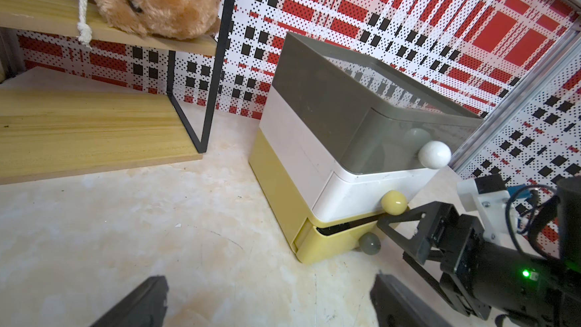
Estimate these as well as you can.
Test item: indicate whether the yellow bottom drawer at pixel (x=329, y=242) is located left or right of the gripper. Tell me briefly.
The yellow bottom drawer at pixel (x=329, y=242)? right.
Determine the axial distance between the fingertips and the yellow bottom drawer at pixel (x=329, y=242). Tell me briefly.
Roughly 14.9 centimeters.
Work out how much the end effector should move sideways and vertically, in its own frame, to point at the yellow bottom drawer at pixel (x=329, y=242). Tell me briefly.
You'd move 7.8 centimeters to the right and 13.0 centimeters down.
